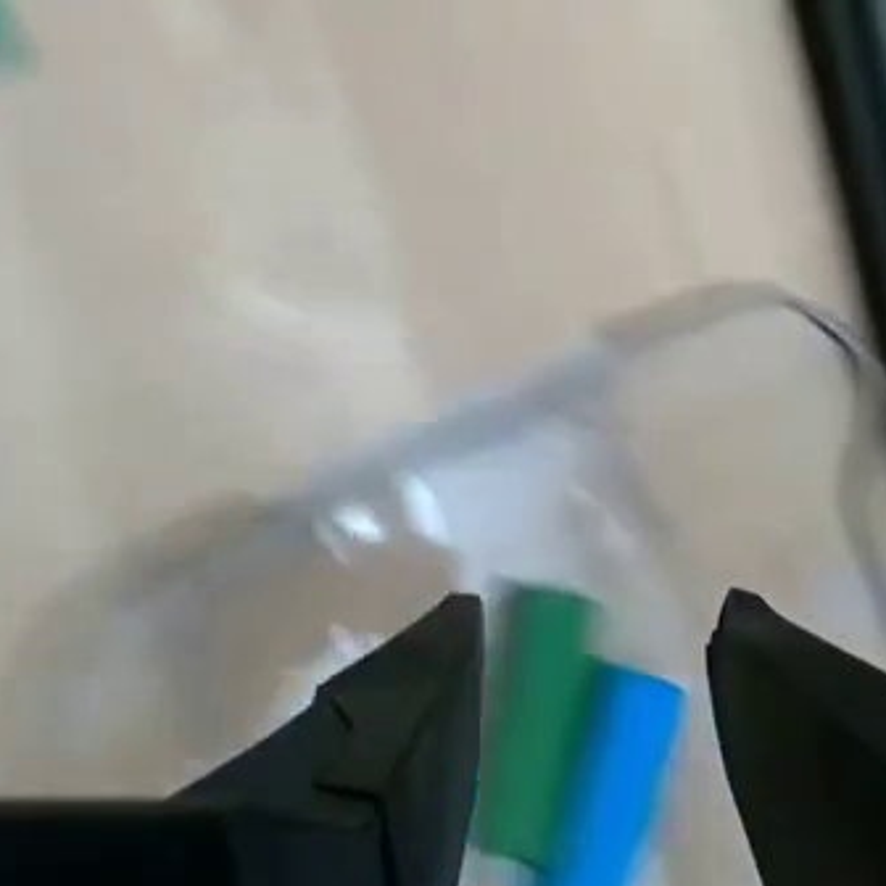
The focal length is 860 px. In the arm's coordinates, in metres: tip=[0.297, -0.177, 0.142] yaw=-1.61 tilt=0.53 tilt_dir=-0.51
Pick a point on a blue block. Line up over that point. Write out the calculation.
Blue block: pixel (615, 802)
Going straight down, the gripper lands at: (440, 592)
Gap right in the picture ≈ 0.049 m
Gap up in the picture ≈ -0.060 m
Picture right, in the arm's axes = (cos(yaw), sin(yaw)) = (cos(-1.61), sin(-1.61)) = (-0.039, -0.999)
Picture up, in the arm's axes = (-sin(yaw), cos(yaw)) = (0.999, -0.039)
Move = gap right * picture right + gap up * picture up = 0.049 * (-0.039, -0.999) + (-0.060) * (0.999, -0.039) = (-0.062, -0.047) m
Target = tip + move = (0.297, -0.177) + (-0.062, -0.047) = (0.235, -0.224) m
Distance to move = sqrt((-0.062)^2 + (-0.047)^2) = 0.078 m
Already lined up (within 0.02 m)? 0.078 >= 0.02, so no
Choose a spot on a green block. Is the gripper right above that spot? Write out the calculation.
Green block: pixel (536, 718)
Going straight down, the gripper lands at: (440, 592)
Gap right in the picture ≈ 0.026 m
Gap up in the picture ≈ -0.036 m
Picture right, in the arm's axes = (cos(yaw), sin(yaw)) = (cos(-1.61), sin(-1.61)) = (-0.039, -0.999)
Picture up, in the arm's axes = (-sin(yaw), cos(yaw)) = (0.999, -0.039)
Move = gap right * picture right + gap up * picture up = 0.026 * (-0.039, -0.999) + (-0.036) * (0.999, -0.039) = (-0.037, -0.025) m
Target = tip + move = (0.297, -0.177) + (-0.037, -0.025) = (0.260, -0.202) m
Distance to move = sqrt((-0.037)^2 + (-0.025)^2) = 0.045 m
Lined up (within 0.02 m)? 0.045 >= 0.02, so no
